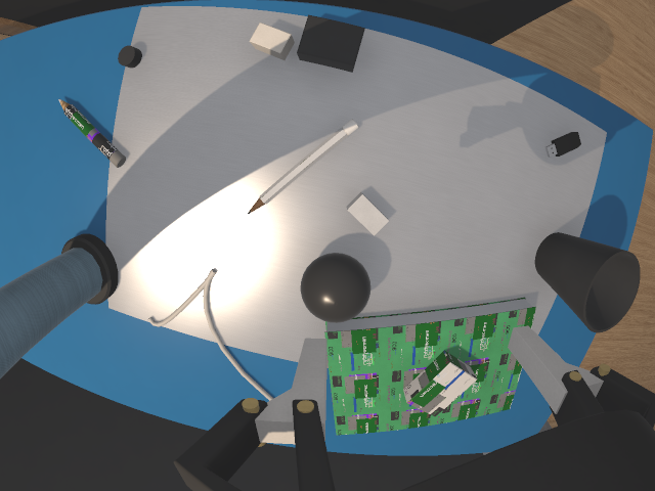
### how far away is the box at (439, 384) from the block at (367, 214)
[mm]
201 millimetres

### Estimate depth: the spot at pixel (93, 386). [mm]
411 millimetres

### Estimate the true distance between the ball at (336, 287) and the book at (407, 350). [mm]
128 millimetres

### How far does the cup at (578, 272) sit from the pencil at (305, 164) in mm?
280 millimetres

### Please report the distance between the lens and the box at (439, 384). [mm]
322 millimetres

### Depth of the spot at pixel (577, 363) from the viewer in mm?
383 millimetres

